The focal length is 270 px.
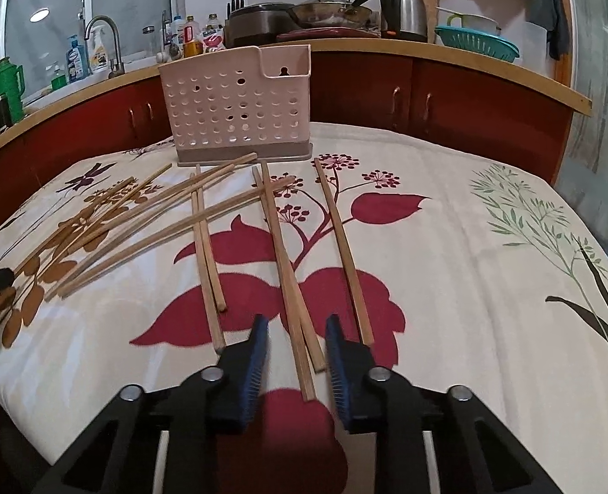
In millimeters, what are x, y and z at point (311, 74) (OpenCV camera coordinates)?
(25, -501, 674)

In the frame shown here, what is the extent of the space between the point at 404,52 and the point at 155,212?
60.2cm

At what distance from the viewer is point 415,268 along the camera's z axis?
0.176m

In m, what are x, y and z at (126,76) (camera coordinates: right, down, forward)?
(-0.554, -0.544, 0.590)

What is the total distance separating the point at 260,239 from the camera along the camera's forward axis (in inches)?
8.06

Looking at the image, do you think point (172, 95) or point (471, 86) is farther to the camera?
point (471, 86)

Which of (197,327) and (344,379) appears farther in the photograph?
(197,327)

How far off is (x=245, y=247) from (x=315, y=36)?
0.861m

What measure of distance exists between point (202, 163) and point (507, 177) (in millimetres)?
437

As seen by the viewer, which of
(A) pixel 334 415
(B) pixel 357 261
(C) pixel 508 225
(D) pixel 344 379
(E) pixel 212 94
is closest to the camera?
(D) pixel 344 379

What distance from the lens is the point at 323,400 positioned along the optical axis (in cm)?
11.1

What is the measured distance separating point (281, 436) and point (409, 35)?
89.0cm

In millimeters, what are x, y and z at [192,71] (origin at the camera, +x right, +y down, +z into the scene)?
(-129, -208, 249)

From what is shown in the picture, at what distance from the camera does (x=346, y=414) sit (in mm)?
66

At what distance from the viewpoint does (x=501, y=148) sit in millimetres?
455

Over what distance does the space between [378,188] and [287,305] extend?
0.556ft

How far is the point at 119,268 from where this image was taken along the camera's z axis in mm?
183

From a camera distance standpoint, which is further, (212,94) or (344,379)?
(212,94)

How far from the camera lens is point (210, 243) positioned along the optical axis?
0.666 feet

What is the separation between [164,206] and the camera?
246 mm

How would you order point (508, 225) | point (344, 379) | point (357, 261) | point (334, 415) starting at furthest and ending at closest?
point (508, 225)
point (357, 261)
point (334, 415)
point (344, 379)

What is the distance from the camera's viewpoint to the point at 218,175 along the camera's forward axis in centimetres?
28.3

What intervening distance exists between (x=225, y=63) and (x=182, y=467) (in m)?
0.331
